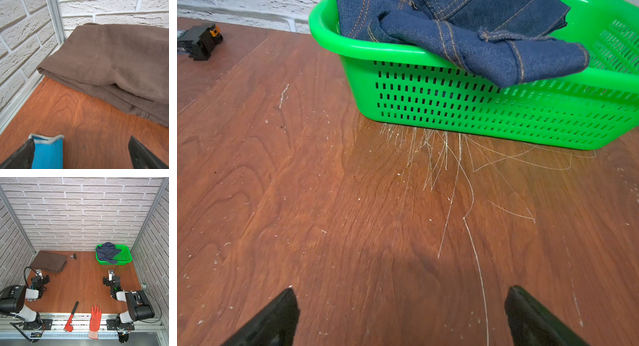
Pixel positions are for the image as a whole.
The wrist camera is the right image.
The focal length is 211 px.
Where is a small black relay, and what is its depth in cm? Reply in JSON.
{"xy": [191, 41], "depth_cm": 30.5}
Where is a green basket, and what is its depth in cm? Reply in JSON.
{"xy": [471, 102], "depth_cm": 20.7}
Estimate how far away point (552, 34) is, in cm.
34.3
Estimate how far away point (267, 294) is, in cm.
14.5
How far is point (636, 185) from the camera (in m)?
0.22
